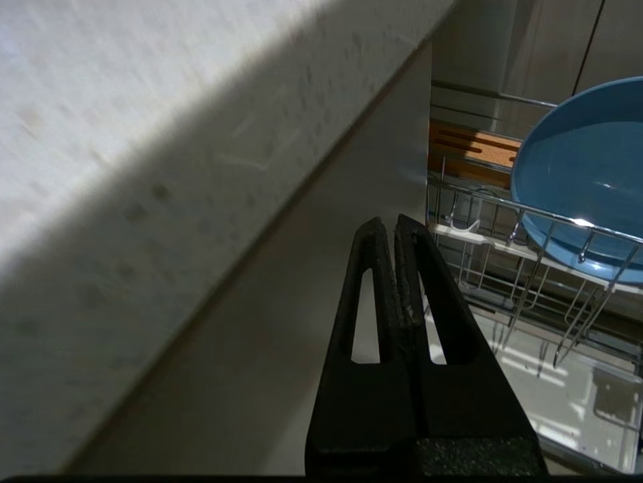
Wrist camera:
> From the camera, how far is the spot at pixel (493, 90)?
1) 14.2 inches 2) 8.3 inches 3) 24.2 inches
3) 24.2 inches
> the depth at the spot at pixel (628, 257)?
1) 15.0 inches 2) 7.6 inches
1) 15.0 inches
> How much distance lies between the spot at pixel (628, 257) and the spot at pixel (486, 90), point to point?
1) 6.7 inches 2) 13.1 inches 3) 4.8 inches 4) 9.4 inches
2) 13.1 inches
